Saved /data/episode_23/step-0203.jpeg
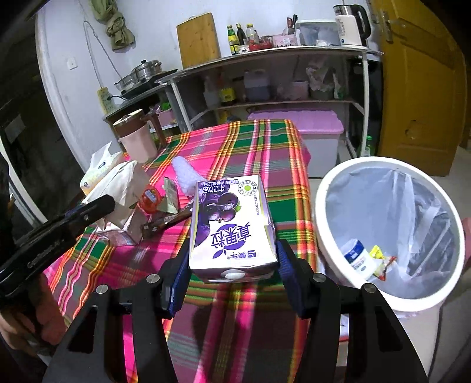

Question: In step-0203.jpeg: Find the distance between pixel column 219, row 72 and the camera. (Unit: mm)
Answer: Roughly 977 millimetres

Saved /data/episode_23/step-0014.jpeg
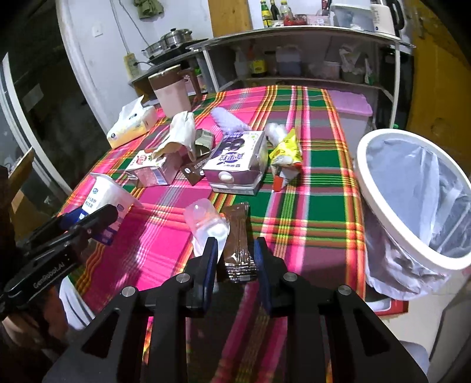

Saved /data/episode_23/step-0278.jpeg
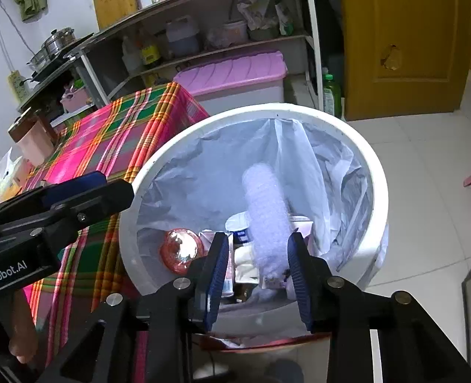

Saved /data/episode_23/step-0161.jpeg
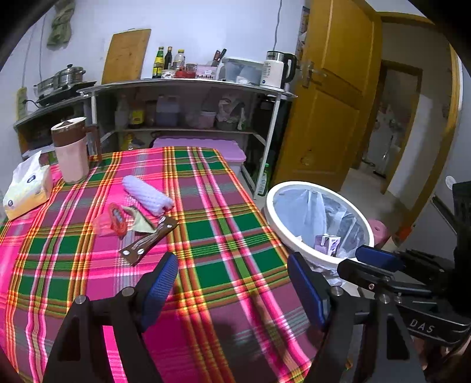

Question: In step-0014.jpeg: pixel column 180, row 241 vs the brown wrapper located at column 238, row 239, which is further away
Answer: Pixel column 180, row 241

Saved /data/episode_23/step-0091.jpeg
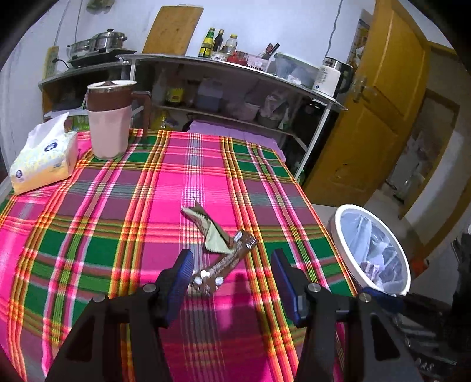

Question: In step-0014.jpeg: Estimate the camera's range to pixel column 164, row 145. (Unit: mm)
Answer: Roughly 205 millimetres

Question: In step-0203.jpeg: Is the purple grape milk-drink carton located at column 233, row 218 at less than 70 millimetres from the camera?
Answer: Nope

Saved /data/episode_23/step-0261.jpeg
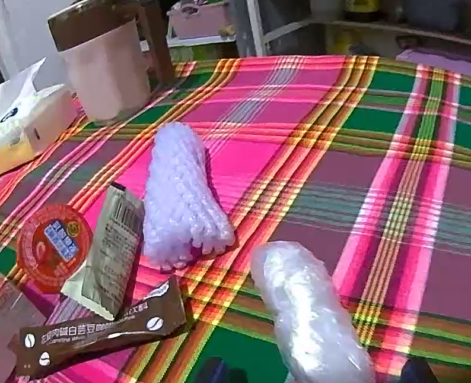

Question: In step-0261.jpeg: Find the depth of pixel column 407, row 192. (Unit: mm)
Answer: Roughly 175 millimetres

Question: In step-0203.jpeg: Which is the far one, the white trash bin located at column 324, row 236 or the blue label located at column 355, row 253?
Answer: The blue label

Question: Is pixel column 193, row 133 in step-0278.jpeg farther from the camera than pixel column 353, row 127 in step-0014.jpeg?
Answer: Nope

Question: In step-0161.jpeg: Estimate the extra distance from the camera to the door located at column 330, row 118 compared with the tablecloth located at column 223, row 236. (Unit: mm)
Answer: Roughly 768 millimetres

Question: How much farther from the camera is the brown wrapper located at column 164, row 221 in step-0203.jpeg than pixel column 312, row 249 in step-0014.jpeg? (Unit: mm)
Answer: 102 millimetres

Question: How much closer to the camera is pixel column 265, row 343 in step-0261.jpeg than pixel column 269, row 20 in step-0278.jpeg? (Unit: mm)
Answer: 706 millimetres

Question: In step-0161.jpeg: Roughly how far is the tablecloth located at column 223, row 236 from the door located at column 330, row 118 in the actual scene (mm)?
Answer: Roughly 1217 millimetres

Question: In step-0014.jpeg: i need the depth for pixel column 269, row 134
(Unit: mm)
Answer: Roughly 229 millimetres

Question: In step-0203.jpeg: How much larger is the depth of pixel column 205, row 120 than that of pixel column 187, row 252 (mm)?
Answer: Roughly 1114 millimetres

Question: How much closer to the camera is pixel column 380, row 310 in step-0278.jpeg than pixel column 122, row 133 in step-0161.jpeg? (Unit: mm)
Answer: 996 millimetres

